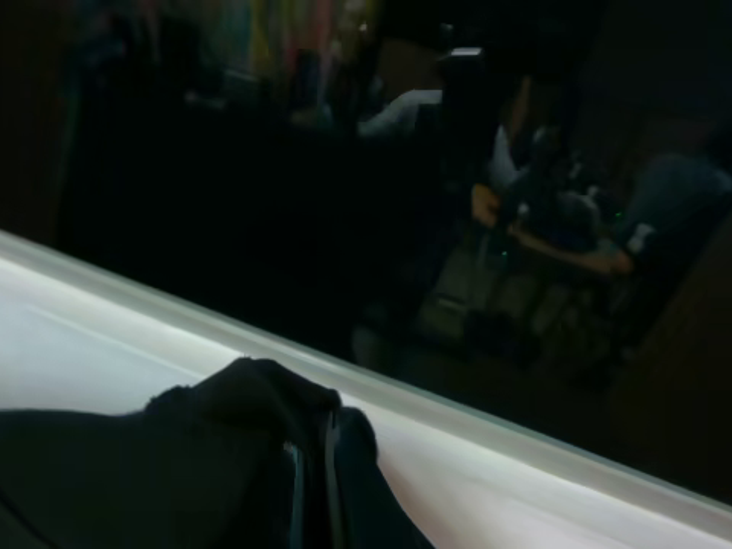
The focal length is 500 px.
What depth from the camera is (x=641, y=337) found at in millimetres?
332

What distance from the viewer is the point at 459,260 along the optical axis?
1.090 feet

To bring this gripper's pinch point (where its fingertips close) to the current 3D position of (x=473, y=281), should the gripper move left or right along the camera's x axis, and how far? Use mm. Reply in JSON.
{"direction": "right", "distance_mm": 81}

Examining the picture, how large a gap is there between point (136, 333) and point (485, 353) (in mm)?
273

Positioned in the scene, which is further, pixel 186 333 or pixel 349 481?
pixel 186 333

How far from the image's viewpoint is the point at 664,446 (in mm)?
374

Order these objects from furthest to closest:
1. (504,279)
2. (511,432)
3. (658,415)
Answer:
(511,432) > (658,415) > (504,279)

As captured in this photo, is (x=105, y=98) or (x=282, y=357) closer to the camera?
(x=105, y=98)

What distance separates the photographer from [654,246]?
0.30 metres

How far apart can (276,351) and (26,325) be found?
21.5cm

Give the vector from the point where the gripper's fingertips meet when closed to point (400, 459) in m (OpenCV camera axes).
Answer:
(0.035, 0.106, 0.286)

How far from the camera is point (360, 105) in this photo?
0.30m

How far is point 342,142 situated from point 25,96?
0.847 ft

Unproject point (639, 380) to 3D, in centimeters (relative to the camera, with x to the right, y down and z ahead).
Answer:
(18.0, 7.0, 34.9)

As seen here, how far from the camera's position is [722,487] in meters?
0.38

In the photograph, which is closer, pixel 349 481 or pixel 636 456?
pixel 349 481

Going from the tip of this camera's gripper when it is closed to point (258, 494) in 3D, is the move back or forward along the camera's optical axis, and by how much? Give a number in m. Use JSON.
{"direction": "back", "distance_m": 0.031}

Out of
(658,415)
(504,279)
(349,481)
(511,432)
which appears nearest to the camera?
(349,481)

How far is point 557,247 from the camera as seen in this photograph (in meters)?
0.31

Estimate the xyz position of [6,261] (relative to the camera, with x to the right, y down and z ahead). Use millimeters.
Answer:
(-317, -11, 402)

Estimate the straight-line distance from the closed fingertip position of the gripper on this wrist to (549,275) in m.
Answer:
0.26

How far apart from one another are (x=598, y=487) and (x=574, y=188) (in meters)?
0.23

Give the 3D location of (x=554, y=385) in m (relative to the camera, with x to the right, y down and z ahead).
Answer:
(0.133, 0.079, 0.369)

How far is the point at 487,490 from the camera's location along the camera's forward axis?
0.38 metres

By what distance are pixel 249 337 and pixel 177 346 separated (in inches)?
2.29

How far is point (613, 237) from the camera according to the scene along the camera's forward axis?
11.90 inches

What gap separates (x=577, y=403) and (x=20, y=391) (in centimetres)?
46.6
